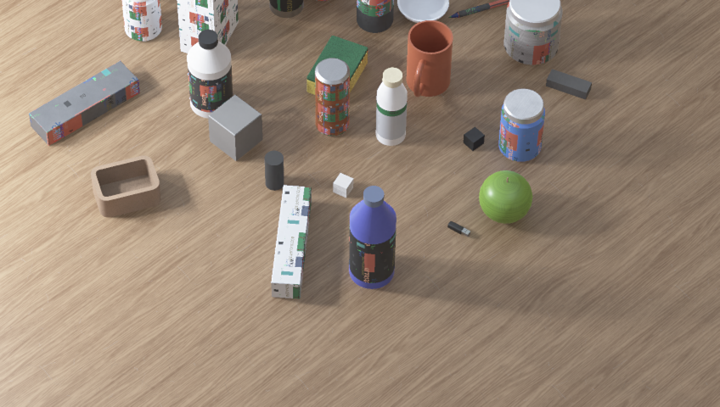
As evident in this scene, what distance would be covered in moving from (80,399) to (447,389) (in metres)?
0.53

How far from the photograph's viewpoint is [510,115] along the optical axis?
150.54 inches

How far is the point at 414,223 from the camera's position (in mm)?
3828

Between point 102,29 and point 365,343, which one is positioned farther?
point 102,29

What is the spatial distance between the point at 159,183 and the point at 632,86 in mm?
775

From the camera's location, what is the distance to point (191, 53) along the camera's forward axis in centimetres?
387.2

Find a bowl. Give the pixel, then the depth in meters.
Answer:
[423, 9], 4.086 meters

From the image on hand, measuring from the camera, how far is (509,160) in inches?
153.70

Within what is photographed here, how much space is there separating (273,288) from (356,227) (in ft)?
0.55

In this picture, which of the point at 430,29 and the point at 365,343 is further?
the point at 430,29

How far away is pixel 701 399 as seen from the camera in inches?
143.34

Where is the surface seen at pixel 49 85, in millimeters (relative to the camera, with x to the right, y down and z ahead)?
(-492, -188, 3986)

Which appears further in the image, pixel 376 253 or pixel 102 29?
pixel 102 29

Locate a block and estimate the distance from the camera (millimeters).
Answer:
(568, 84), 3977 millimeters

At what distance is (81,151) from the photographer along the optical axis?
3.91m

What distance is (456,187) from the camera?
3871mm

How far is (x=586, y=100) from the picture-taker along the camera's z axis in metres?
3.98

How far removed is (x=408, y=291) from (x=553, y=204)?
27.7cm

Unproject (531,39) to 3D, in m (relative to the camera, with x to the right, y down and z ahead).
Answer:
(0.270, -0.259, 3.967)
